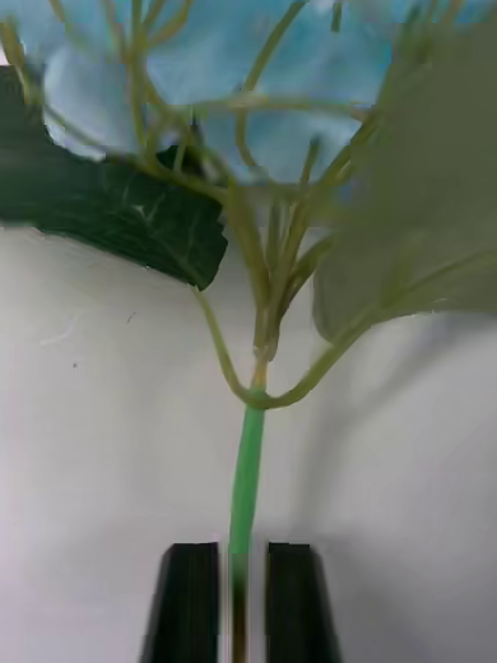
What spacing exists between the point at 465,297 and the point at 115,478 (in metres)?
0.094

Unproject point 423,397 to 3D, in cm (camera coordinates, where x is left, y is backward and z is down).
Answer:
(-4.1, -11.8, 1.5)

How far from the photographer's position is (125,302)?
128 millimetres

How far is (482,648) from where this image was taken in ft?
0.363

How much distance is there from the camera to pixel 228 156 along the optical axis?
0.116m

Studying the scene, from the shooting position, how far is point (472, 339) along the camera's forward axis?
118 millimetres

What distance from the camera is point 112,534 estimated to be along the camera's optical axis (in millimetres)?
122

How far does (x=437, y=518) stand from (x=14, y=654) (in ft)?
0.343

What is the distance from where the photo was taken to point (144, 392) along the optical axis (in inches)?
4.92

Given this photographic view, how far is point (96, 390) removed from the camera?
12.6cm

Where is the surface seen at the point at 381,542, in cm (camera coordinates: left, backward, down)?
(-3.0, -11.5, 4.8)

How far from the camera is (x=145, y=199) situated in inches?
4.59

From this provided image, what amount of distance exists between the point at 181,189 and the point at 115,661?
0.366 feet

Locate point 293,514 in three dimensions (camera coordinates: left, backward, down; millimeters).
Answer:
(-10, -118, 42)

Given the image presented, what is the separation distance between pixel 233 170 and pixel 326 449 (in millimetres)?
69

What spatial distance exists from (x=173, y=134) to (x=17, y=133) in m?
0.042

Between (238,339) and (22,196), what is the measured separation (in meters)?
0.064

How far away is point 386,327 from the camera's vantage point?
0.118 meters
